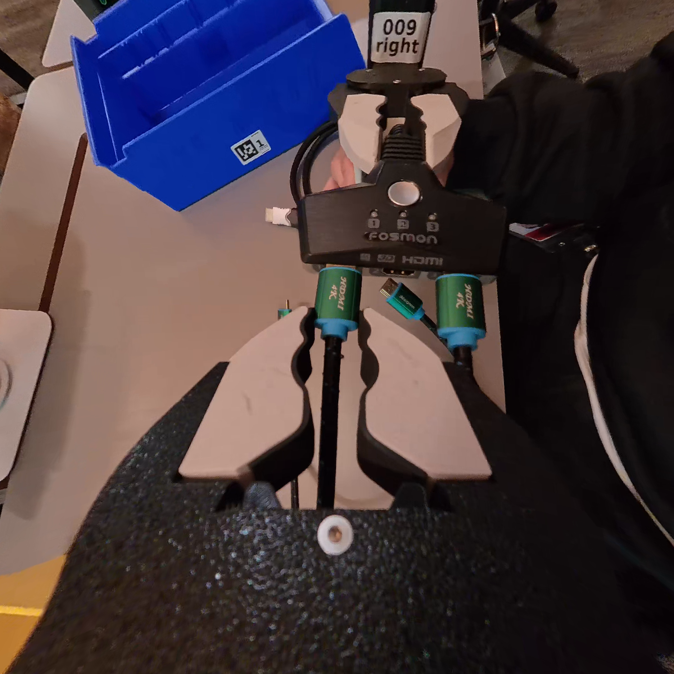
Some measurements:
1. How big is the depth gap between the blue plastic bin near (216, 103) and the black plastic switch box near (402, 229)?
a: 151 mm b: 76 mm c: 107 mm
a
2. At what distance from the camera does the spot at (77, 127) appear?
a: 481 mm b: 897 mm
a
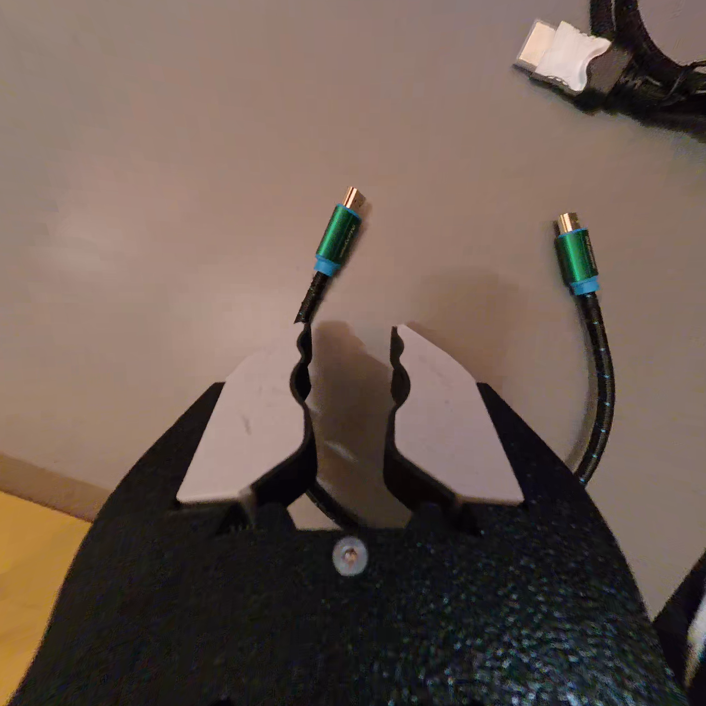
3. How big is the depth gap between the spot at (313, 37) and the spot at (465, 400)?
a: 70 mm b: 19 mm c: 36 mm
a
4. At what distance from the camera does the grey table near (191, 153) appear?
a: 110 mm b: 233 mm c: 160 mm d: 76 mm
c
